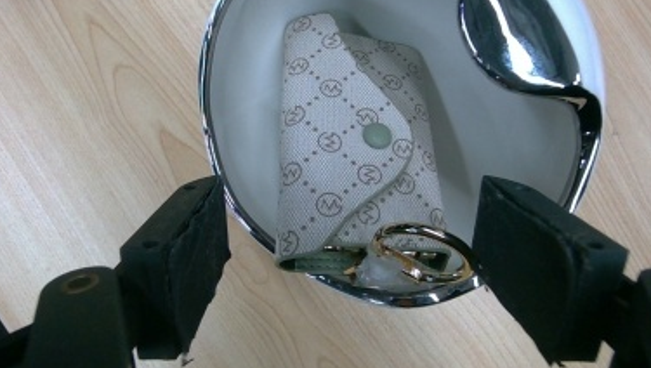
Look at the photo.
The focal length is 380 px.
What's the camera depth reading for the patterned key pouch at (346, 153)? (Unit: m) 0.132
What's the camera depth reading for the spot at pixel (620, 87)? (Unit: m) 0.219
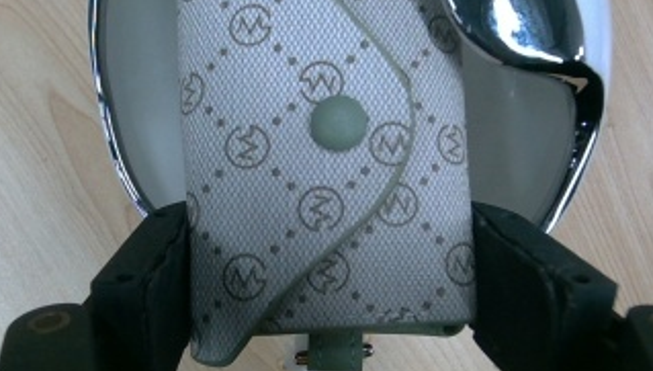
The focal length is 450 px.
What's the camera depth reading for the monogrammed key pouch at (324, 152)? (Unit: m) 0.083
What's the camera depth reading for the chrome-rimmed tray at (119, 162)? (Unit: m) 0.121
